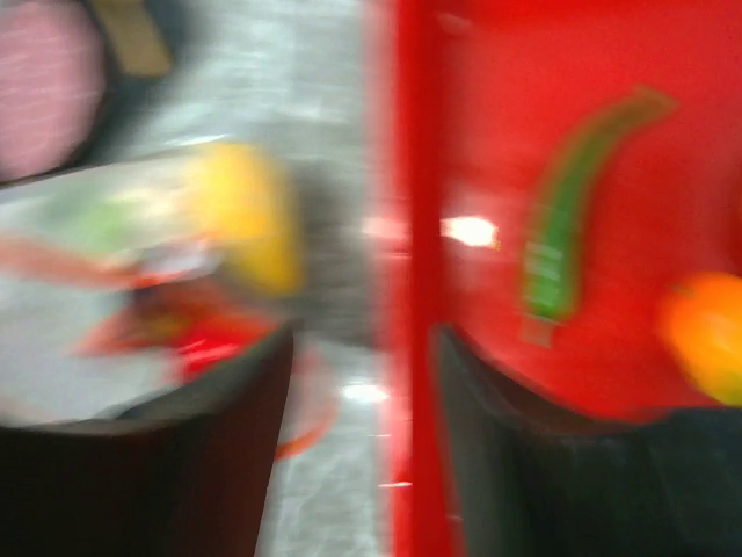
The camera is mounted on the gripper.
The depth of the food at <702, 310> is 24.8 cm.
The side offset from the fingertips to the food at <702, 310> works out to 18.2 cm to the right.
